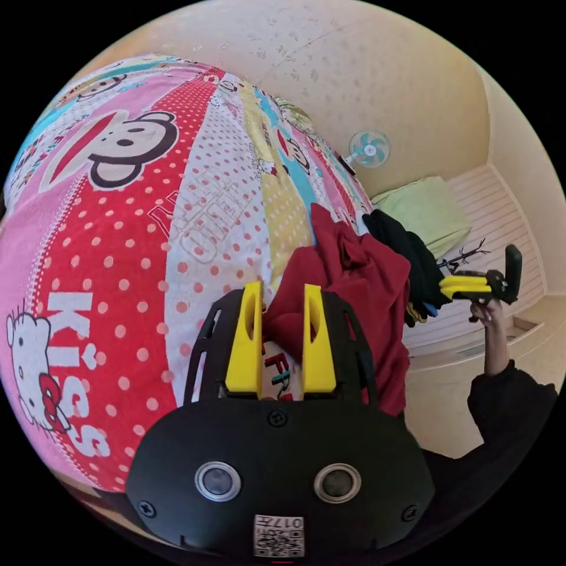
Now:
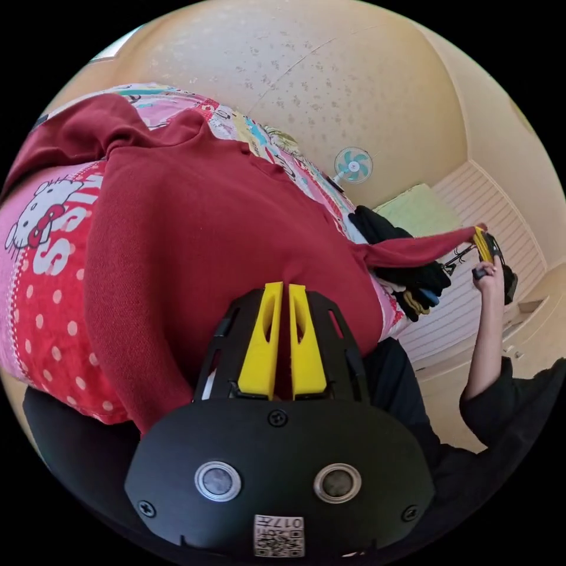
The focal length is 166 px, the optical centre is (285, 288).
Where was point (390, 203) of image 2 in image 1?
[401, 190]
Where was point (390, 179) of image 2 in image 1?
[404, 166]
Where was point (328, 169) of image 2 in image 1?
[341, 148]
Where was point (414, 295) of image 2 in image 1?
[415, 305]
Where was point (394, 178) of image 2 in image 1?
[409, 166]
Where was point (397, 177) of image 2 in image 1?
[412, 166]
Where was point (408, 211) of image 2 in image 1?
[419, 202]
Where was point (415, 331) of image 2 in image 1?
hidden
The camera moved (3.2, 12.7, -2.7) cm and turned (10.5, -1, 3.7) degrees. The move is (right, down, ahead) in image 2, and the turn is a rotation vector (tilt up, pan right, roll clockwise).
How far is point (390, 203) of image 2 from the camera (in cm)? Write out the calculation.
In image 1: (401, 190)
Lens distortion: too large to triangulate
Depth ≈ 205.1 cm
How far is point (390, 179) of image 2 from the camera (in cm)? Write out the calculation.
In image 1: (404, 166)
Lens distortion: too large to triangulate
Depth ≈ 174.1 cm
